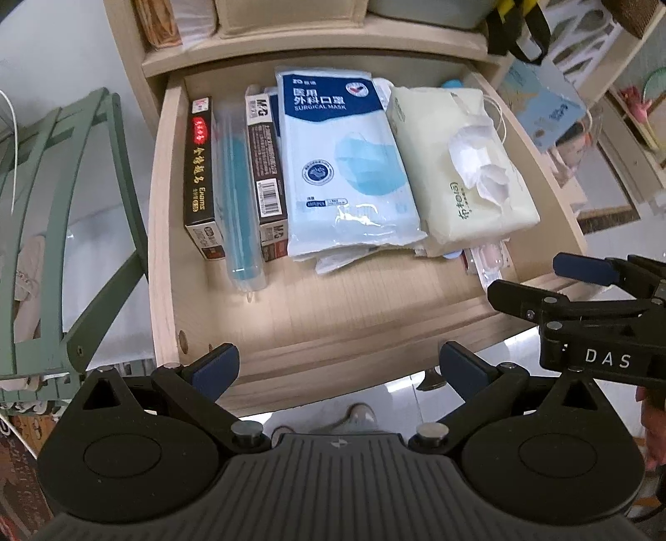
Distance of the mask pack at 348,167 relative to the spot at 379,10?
~7.6 in

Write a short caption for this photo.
A black gripper hovers over an open wooden drawer of household supplies.

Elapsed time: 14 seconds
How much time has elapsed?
14 seconds have elapsed.

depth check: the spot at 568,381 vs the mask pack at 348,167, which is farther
the mask pack at 348,167

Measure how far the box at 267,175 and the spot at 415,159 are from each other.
~4.7 in

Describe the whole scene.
A light wooden drawer is pulled out, holding a blue and white pack of face masks, a pack of tissues, narrow dark boxes and a clear blue tube. Black gripper fingers are in front of it, with another black gripper at the right. A green slatted frame stands on the left, and shelves with various items are behind.

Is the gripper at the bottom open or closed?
The gripper is open, with its two fingers spread apart.

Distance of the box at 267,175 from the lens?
~9.1 in

